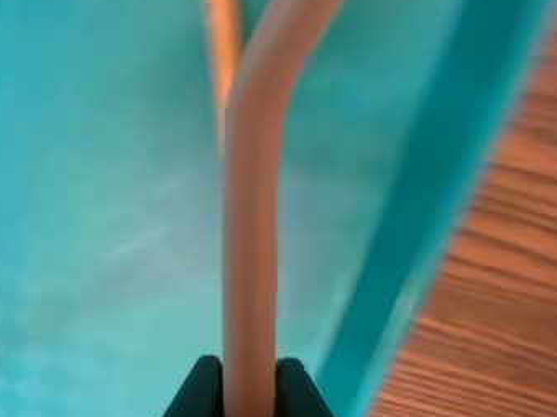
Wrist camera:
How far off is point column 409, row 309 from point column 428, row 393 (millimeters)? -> 42 mm
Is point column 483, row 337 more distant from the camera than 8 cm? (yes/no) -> yes
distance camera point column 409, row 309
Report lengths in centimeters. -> 17.4 cm
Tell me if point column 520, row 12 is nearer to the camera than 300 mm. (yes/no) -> yes
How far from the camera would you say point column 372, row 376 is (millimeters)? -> 182 mm
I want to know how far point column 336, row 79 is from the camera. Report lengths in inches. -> 5.5 in
